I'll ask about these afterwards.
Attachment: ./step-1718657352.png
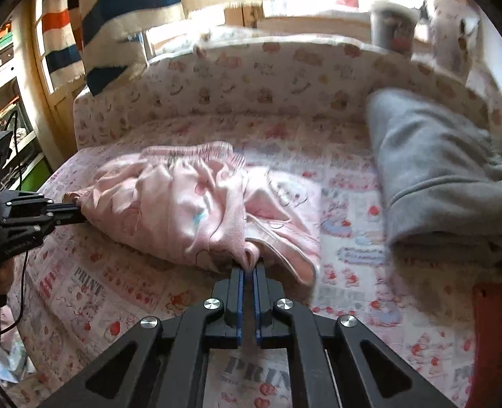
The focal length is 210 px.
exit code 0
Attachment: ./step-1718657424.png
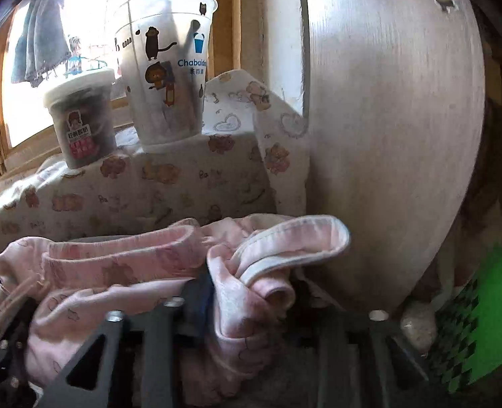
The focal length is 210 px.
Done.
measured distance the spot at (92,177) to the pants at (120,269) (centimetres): 14.7
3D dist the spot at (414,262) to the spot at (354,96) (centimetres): 16.7
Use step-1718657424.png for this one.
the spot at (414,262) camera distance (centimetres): 13.8
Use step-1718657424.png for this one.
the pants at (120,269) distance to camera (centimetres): 9.3
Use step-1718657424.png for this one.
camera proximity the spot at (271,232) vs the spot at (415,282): spot at (271,232)
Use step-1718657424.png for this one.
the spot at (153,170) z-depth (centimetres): 20.5
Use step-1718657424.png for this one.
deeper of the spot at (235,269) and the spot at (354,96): spot at (354,96)
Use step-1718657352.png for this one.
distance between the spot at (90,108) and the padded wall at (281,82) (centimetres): 57.9
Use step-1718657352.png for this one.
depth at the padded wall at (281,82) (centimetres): 30.3
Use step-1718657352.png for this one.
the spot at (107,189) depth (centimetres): 16.3
